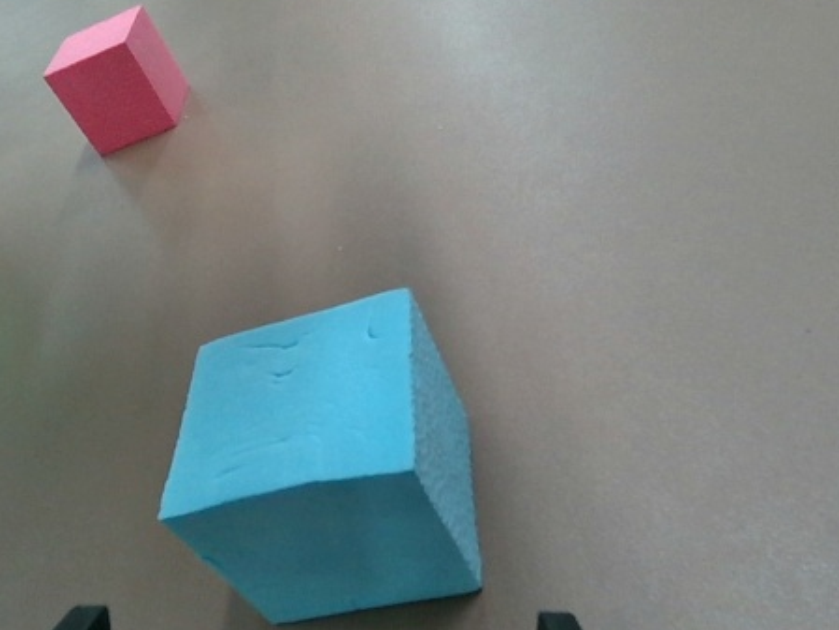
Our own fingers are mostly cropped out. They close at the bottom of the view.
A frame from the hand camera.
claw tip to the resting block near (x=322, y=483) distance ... 3.4 centimeters
